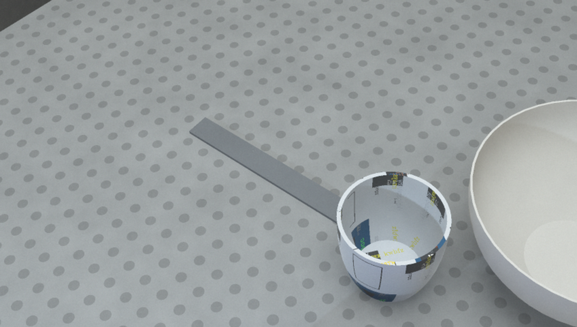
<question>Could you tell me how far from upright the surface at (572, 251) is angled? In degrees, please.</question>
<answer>90</answer>
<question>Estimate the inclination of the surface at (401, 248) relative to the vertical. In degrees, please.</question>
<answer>90</answer>
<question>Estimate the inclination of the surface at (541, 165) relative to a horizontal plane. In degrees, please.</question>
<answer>52</answer>
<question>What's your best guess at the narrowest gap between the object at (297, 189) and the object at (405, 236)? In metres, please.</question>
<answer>0.016</answer>
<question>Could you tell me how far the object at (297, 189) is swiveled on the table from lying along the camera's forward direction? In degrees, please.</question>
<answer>47</answer>
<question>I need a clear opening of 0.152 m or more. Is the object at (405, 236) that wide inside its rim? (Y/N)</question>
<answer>N</answer>
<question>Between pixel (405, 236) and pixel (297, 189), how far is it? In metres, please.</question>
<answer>0.098</answer>
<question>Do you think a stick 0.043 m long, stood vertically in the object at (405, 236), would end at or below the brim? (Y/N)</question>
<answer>Y</answer>
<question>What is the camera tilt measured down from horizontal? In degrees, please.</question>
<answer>51</answer>
